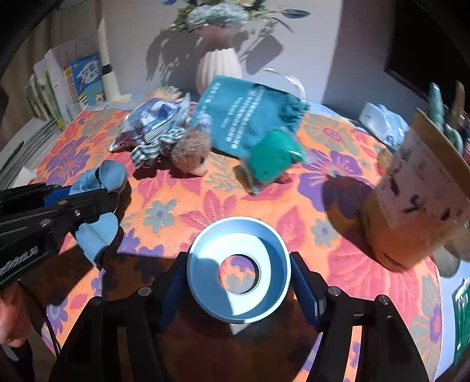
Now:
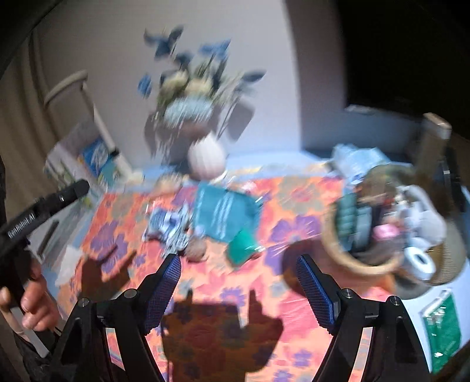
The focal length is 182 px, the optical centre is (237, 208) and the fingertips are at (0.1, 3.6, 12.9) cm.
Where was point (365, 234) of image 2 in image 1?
[462, 149]
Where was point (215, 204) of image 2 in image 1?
[234, 100]
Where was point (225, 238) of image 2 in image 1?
[238, 149]
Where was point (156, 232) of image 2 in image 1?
[132, 128]
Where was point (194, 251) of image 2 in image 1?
[193, 144]
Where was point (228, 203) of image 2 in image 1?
[254, 100]
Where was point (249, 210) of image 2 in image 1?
[286, 111]
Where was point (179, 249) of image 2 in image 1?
[166, 143]
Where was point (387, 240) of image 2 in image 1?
out of view
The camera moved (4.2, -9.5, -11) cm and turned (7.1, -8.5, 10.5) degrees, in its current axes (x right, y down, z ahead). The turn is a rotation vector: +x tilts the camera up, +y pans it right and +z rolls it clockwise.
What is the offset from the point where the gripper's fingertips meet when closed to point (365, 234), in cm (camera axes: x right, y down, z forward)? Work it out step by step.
In image 1: (462, 149)
Lens distortion: too large to triangulate
Depth by eye ≈ 13.5 cm
Right of the camera ≈ 11.8 cm
Down from the camera ≈ 2.4 cm
Offset = (right, down, depth) - fingertips = (11.8, 2.4, 13.5) - (0.1, 3.6, 12.9) = (11.7, -1.2, 0.6) cm
Between the fingers? no
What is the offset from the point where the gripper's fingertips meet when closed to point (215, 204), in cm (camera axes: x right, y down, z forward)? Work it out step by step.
In image 1: (234, 100)
Lens distortion: too large to triangulate
Depth by eye ≈ 30.9 cm
Right of the camera = (x - centre x) · depth / focal length = (215 - 237) · 30.9 / 182 = -3.7 cm
Down from the camera = (y - centre y) · depth / focal length = (204 - 208) · 30.9 / 182 = -0.7 cm
Offset = (right, down, depth) - fingertips = (-3.7, -0.7, 30.9) - (0.1, 3.6, 12.9) = (-3.8, -4.3, 18.0) cm
Between the fingers? no
